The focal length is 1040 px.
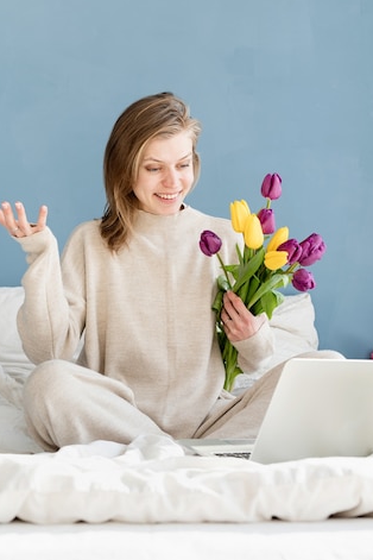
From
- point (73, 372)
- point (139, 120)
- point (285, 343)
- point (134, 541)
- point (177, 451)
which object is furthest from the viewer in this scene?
point (285, 343)

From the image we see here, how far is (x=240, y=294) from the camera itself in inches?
93.5

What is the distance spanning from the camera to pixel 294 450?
165 centimetres

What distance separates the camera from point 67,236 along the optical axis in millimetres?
3543

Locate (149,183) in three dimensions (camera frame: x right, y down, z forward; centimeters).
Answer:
(-9, -23, 245)

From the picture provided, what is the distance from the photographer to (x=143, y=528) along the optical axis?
1.10m

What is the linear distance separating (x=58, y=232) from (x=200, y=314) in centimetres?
119

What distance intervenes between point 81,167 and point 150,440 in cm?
194

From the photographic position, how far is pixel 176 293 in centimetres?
250

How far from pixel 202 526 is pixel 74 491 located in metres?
0.14

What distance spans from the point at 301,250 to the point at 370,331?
5.81ft

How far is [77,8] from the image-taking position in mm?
3583

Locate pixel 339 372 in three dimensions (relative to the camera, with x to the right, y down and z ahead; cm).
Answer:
(23, 14, 160)

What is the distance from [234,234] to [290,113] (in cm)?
125

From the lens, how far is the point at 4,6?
138 inches

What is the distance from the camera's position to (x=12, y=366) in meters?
3.10

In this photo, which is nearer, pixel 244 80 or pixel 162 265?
pixel 162 265

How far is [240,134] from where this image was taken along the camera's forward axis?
3719 millimetres

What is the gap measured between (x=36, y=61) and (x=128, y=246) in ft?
4.18

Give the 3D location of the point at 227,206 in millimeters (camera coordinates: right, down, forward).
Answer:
(145, -261, 3698)

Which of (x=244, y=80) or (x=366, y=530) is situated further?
(x=244, y=80)

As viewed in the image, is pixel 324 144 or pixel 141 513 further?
pixel 324 144

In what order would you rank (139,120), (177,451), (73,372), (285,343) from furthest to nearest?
(285,343)
(139,120)
(73,372)
(177,451)
